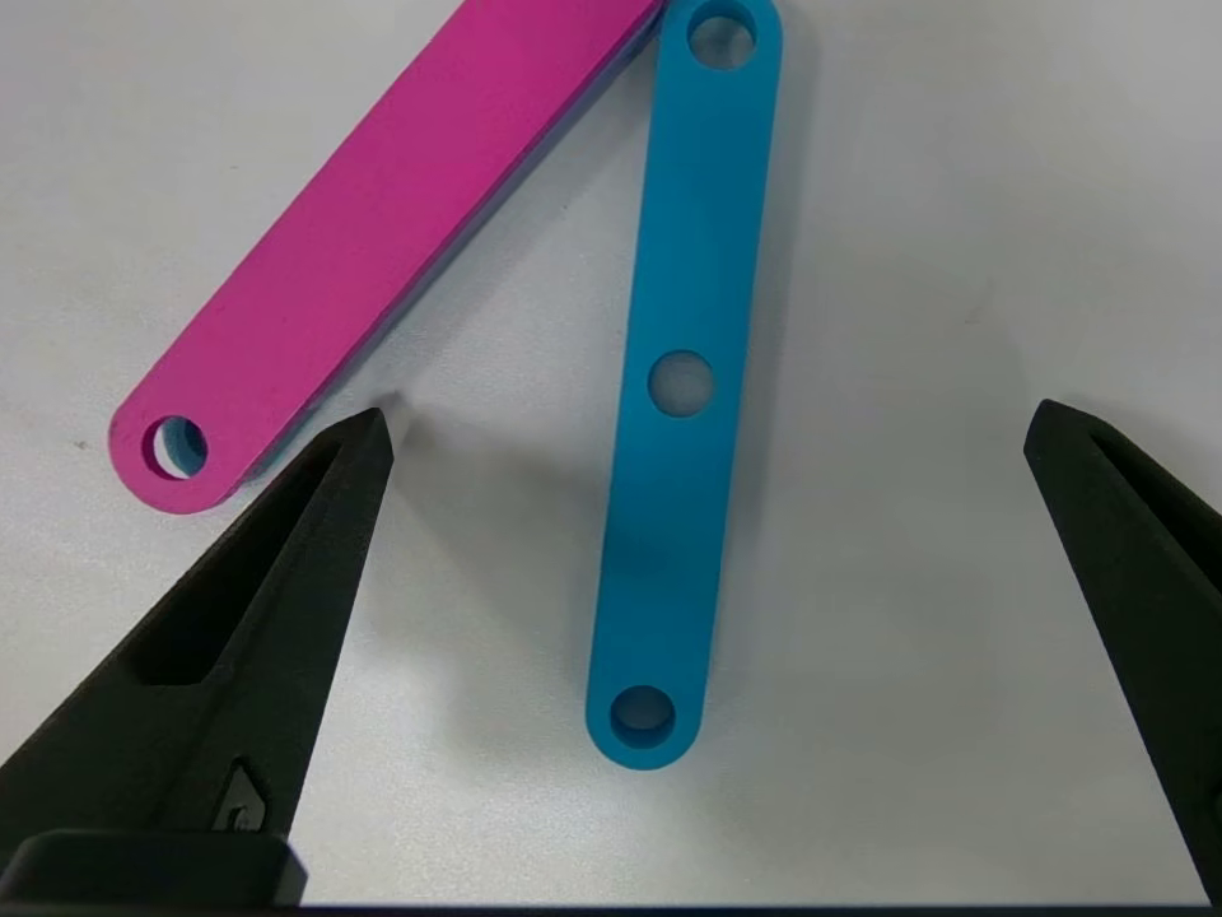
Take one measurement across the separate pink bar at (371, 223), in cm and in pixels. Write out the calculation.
True span ≈ 2.1 cm
Endpoints: (317, 174), (427, 273)
Span in the image = √((427 - 317)² + (273 - 174)²) = 148 px
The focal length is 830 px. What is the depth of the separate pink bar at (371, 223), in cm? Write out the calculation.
Depth = focal length · true span / span in the image = 830 · 2.1 / 148 = 11.8 cm
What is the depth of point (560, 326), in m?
0.13
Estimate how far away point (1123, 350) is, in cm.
13.2
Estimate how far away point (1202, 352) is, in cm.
13.2
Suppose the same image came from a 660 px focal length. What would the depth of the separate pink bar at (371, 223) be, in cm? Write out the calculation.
Depth = focal length · true span / span in the image = 660 · 2.1 / 148 = 9.4 cm
